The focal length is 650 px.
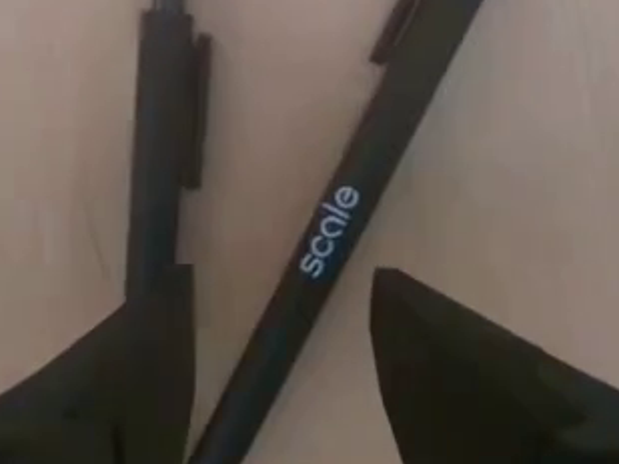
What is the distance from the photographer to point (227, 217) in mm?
131

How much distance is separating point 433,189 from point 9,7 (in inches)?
3.61

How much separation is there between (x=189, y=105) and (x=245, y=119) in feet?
0.038

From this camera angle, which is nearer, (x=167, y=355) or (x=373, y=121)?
(x=167, y=355)

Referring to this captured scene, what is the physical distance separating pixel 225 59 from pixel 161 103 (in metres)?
0.016

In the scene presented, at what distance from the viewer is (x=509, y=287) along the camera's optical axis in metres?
0.137

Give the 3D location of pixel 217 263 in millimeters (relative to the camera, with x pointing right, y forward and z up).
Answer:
(-19, 132, -6)

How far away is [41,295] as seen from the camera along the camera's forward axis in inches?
5.16

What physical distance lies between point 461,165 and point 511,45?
2.4cm

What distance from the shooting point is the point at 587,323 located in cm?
14.0

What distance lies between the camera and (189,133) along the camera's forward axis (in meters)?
0.124

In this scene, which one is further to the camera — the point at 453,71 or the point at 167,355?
the point at 453,71

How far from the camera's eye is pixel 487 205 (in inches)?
5.28

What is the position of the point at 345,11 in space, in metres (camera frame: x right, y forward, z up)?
(0.007, 0.125, 0.043)

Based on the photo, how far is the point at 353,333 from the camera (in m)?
0.137

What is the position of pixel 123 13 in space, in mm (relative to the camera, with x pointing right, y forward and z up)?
(-37, 122, 43)

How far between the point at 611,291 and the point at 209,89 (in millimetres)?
90

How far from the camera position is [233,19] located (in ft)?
0.407

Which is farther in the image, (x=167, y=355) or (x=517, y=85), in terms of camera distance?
(x=517, y=85)

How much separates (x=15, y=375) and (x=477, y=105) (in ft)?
0.363

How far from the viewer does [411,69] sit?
124mm
